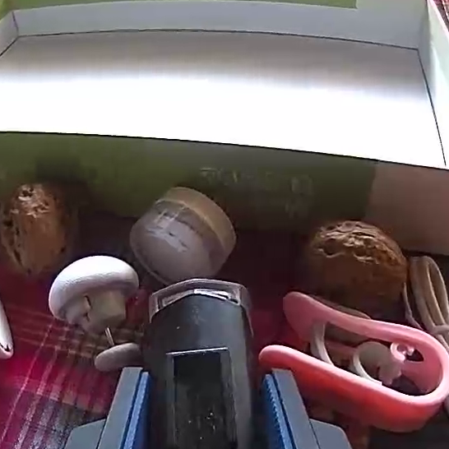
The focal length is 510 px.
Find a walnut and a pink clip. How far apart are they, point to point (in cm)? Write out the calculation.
Walnut: pixel (353, 263), depth ≈ 12.5 cm
Pink clip: pixel (367, 400), depth ≈ 11.1 cm
Difference across the image ≈ 3.2 cm
Depth difference = 12.5 − 11.1 = 1.4 cm
Straight-line distance = √(difference across the image² + depth difference²) = √(3.2² + 1.4²) = 3.5 cm
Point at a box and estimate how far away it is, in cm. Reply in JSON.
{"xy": [307, 104], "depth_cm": 20.8}
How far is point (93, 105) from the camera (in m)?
0.220
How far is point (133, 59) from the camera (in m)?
0.245
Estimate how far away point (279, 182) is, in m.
0.144
